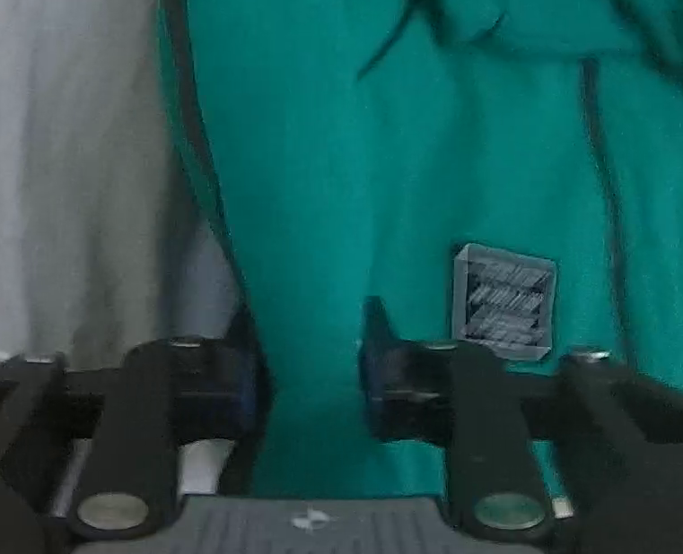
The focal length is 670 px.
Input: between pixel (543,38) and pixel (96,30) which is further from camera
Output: Pixel (543,38) lies farther out.
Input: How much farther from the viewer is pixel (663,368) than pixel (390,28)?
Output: The gap is 60 mm.
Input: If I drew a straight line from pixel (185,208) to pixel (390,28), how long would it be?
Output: Roughly 114 mm in a straight line.
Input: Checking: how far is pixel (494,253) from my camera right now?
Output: 259 mm from the camera.
